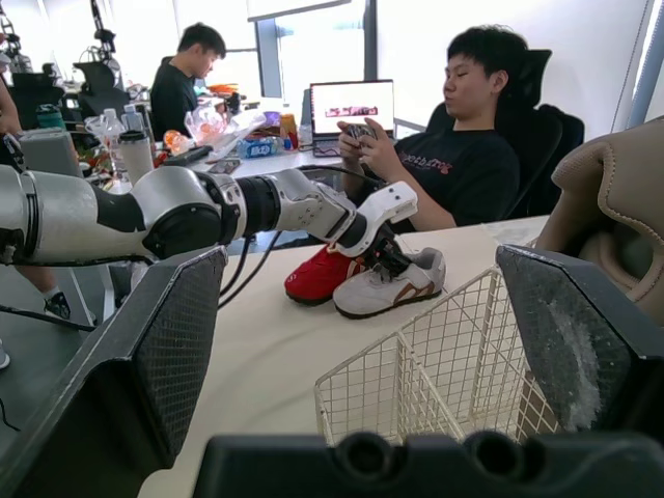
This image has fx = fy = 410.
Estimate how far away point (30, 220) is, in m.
0.273
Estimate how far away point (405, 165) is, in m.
1.113
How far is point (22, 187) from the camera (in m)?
0.275
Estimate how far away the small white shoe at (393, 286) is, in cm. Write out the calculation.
Actual size ≈ 15.5 cm
Edges: (336, 308), (444, 267)
Size in pixels = √((444 − 336)² + (308 − 267)²) = 116 px
Depth = focal length × actual size ÷ size in pixels = 410 × 15.5 ÷ 116 = 54.8 cm
